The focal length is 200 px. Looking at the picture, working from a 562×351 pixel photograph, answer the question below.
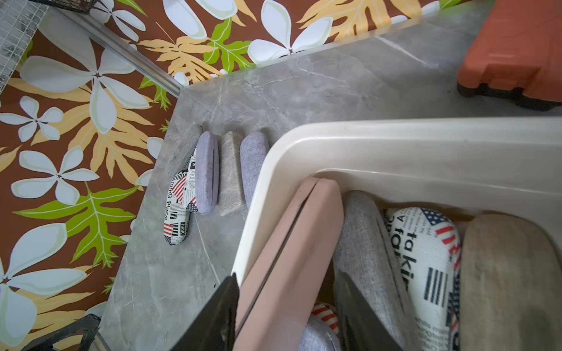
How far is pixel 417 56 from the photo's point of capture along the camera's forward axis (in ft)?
0.991

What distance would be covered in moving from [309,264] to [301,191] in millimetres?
56

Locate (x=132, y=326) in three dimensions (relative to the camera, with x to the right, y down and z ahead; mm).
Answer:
(-348, 334, 464)

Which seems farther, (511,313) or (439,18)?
(439,18)

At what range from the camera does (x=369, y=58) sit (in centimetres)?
34.3

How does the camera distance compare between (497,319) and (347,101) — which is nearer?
(497,319)

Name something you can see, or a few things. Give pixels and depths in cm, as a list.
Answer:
- pink case [288, 258]: 14.8 cm

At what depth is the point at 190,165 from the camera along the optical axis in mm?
461

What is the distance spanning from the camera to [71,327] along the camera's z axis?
23.1cm

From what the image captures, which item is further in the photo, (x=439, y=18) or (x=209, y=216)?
(x=209, y=216)

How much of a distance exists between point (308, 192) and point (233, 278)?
9.8cm

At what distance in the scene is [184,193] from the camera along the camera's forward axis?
444mm

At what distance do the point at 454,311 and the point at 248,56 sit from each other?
580mm

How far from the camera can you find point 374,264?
0.544 feet

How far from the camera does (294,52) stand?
472 mm

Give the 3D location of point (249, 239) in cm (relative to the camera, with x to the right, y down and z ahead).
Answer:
(-2.4, 4.6, 15.2)

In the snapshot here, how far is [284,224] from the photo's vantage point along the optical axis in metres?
0.163

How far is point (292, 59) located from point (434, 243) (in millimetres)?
419
